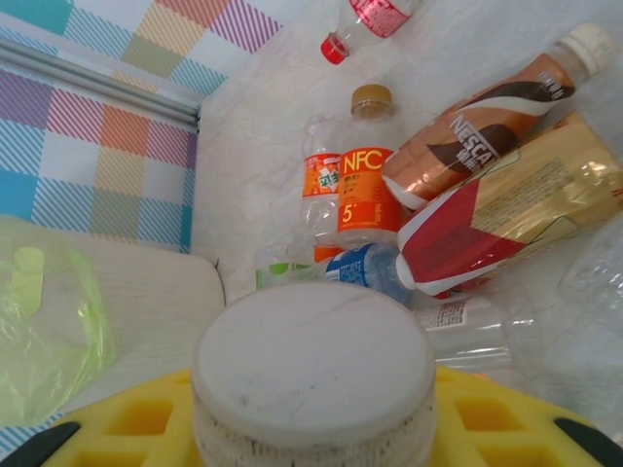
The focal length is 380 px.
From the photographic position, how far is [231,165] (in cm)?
64.9

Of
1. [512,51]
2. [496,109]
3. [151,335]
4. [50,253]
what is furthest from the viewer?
[151,335]

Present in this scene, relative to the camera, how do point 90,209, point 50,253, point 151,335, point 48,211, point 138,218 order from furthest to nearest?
point 138,218 → point 90,209 → point 48,211 → point 151,335 → point 50,253

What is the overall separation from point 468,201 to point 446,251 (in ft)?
0.118

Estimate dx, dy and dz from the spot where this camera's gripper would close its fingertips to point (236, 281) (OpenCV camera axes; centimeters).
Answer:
(-10.9, 3.6, 48.9)

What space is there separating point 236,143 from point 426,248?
46.2 cm

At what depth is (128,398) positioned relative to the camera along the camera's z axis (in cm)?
6.8

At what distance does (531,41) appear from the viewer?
0.296 meters

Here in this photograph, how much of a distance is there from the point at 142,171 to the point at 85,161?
0.105 metres

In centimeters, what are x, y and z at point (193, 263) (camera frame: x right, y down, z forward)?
(-18.0, 4.5, 60.5)

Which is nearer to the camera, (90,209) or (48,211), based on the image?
(48,211)

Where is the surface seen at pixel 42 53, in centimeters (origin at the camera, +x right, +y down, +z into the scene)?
(-46.6, -31.8, 66.6)

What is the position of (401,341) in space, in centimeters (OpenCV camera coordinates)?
(1.5, 1.7, 6.1)

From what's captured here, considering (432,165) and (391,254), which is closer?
(432,165)

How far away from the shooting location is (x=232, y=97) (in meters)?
0.683

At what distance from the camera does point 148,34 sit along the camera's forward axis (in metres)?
0.628

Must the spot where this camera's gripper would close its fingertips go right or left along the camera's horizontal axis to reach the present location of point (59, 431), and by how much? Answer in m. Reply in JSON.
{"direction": "left", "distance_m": 0.040}

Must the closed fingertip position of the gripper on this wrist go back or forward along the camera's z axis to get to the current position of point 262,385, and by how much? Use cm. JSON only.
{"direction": "back", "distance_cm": 4.0}

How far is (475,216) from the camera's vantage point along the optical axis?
244 millimetres

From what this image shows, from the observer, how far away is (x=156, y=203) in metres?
0.787

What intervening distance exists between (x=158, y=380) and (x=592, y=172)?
0.762 feet

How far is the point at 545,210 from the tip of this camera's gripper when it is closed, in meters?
0.192

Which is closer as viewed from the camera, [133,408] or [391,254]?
[133,408]

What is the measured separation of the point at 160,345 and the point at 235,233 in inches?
7.77

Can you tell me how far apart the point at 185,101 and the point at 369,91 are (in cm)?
57.4

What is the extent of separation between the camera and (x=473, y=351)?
0.808ft

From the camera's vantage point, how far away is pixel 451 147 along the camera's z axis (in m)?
0.273
